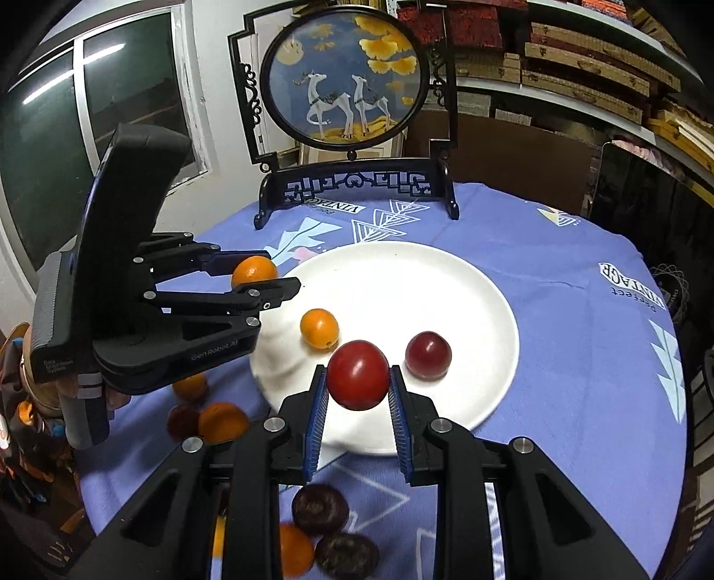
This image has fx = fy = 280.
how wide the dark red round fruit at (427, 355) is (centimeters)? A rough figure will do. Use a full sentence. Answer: Width-wise, the dark red round fruit at (427, 355) comes in at 4 centimeters.
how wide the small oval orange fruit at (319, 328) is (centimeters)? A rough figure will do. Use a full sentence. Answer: Width-wise, the small oval orange fruit at (319, 328) comes in at 4 centimeters.
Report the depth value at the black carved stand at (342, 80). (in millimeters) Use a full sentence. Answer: The black carved stand at (342, 80) appears at a camera distance of 365 millimeters.
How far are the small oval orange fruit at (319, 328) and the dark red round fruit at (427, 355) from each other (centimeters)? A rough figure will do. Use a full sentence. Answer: The segment joining the small oval orange fruit at (319, 328) and the dark red round fruit at (427, 355) has a length of 10 centimeters.
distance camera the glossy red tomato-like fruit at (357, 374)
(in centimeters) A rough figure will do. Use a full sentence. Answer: The glossy red tomato-like fruit at (357, 374) sits 11 centimeters from the camera.
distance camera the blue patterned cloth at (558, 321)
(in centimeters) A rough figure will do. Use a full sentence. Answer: The blue patterned cloth at (558, 321) has a depth from the camera of 26 centimeters.
